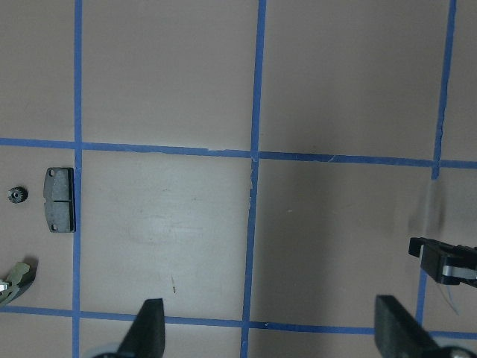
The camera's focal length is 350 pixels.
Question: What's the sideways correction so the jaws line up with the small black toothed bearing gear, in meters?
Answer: left by 0.318

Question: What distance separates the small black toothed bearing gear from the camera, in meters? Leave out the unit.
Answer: 0.469

